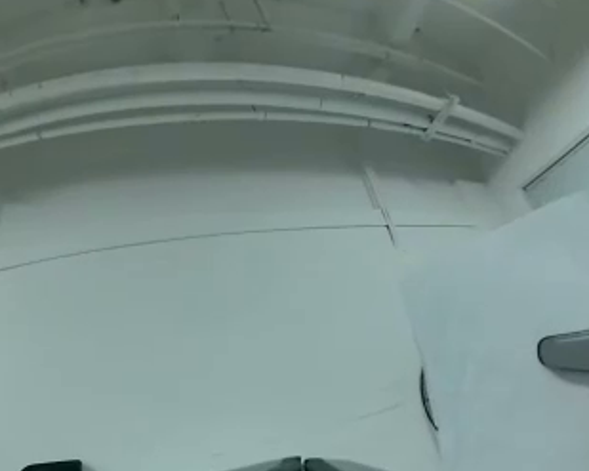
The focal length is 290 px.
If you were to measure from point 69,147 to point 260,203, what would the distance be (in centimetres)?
145.9

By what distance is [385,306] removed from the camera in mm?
1611

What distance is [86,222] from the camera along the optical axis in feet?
4.974

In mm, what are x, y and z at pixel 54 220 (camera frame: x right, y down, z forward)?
(-1426, -167, 1482)

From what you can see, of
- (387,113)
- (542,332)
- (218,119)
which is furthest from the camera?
(387,113)

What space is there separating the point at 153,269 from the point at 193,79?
1.021m

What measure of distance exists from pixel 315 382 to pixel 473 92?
318.1cm

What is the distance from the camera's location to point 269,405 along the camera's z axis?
1166 millimetres

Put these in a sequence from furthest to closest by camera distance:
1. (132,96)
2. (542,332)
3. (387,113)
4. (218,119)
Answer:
(387,113) > (218,119) > (132,96) > (542,332)

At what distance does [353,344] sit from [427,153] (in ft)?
6.790

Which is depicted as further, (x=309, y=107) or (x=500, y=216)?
(x=500, y=216)

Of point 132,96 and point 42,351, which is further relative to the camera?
point 132,96

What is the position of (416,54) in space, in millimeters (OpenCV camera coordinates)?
(1058, -1681, 2417)

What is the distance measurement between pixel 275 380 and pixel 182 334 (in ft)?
1.662

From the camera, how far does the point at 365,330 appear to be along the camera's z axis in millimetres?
1490

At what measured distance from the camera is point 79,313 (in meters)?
1.217

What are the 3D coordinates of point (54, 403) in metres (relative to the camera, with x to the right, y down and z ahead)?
(-1.134, 0.699, 0.951)

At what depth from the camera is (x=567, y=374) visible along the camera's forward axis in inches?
5.94

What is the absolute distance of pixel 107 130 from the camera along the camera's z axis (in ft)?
6.454

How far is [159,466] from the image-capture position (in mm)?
911

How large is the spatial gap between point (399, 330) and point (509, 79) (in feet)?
8.949

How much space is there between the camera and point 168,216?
1.642m

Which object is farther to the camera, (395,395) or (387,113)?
(387,113)
